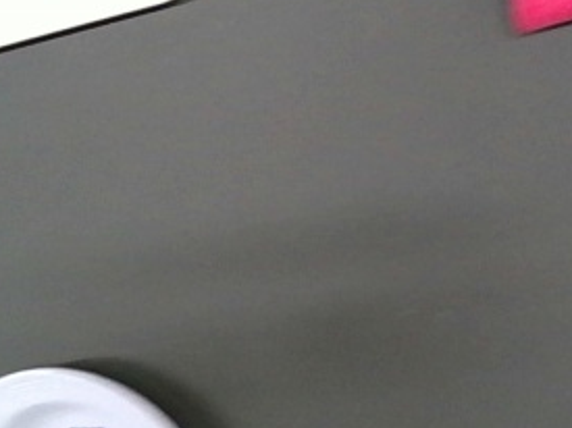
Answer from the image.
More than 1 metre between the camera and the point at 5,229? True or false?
False.

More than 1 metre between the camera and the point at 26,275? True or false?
False.

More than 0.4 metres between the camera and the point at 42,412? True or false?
True.

